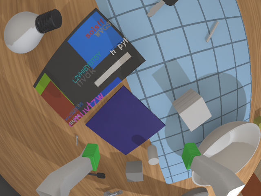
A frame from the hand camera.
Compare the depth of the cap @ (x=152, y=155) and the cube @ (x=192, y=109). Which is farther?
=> I'd go with the cap.
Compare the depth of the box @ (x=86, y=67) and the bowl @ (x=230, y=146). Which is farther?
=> I'd go with the bowl.
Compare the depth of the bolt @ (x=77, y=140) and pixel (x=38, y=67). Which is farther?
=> I'd go with the bolt @ (x=77, y=140).
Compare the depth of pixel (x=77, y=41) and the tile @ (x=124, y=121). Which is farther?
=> I'd go with the tile @ (x=124, y=121).
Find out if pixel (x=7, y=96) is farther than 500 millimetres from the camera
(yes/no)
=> No
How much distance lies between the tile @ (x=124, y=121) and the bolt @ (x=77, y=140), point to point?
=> Somewhere around 0.094 metres.
